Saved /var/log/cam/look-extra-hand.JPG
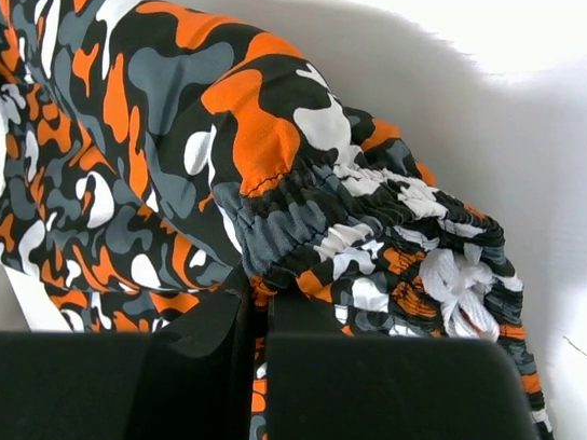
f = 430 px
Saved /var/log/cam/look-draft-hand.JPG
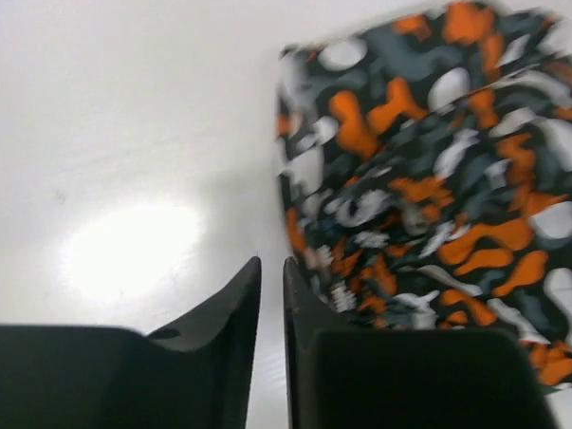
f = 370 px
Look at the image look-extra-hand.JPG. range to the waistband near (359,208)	127 mm.
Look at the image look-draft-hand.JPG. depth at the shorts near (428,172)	223 mm.
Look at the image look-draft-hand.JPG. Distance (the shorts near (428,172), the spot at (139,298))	215 mm.
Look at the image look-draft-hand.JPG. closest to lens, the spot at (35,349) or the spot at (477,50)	The spot at (35,349).
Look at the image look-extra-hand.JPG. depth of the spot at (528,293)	216 mm.
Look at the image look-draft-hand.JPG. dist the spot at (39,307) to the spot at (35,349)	277 mm.
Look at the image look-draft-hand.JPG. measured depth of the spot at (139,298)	269 mm.
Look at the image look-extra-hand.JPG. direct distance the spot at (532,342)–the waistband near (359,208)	159 mm.
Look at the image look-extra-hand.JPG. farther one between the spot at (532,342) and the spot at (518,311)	The spot at (532,342).
